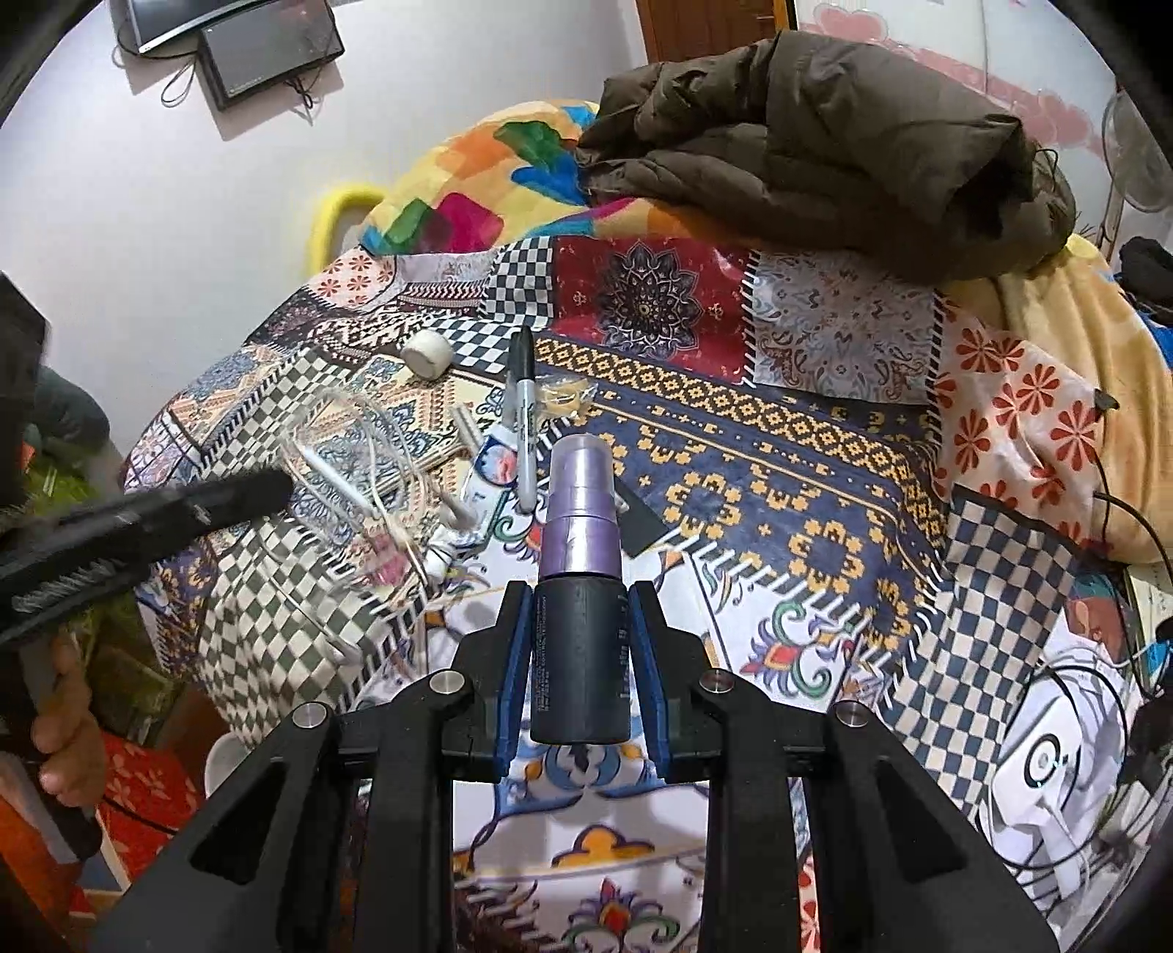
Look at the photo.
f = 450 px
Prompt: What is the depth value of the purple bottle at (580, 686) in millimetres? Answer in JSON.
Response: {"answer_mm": 98}

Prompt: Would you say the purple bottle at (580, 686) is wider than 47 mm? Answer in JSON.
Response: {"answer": false}

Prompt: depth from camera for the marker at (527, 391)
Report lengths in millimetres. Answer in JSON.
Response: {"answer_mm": 274}

